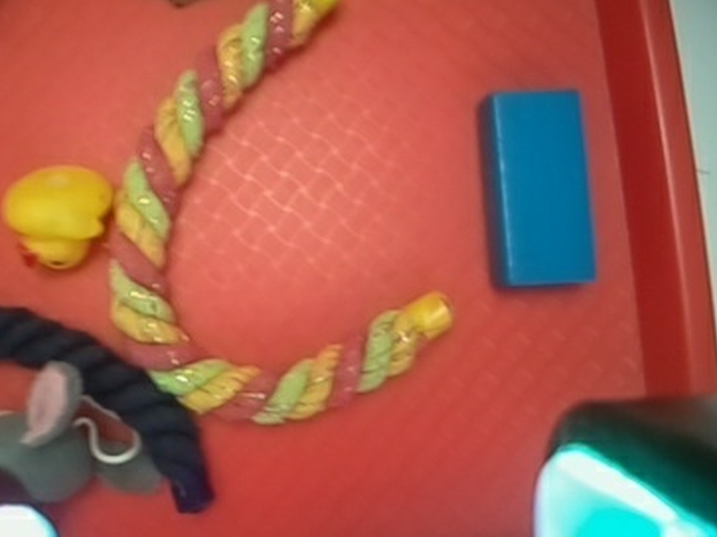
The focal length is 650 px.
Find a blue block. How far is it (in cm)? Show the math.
Pixel: (540, 186)
Edge pixels: (529, 91), (546, 288)
Size in the image = √((546 - 529)² + (288 - 91)²) = 198 px
Real size ≈ 6.4 cm
Distance from the camera = focal length × real size / size in the image = 650 × 6.4 / 198 = 21.0 cm
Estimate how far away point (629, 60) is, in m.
0.22
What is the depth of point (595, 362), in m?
0.22
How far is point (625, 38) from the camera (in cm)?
21.7
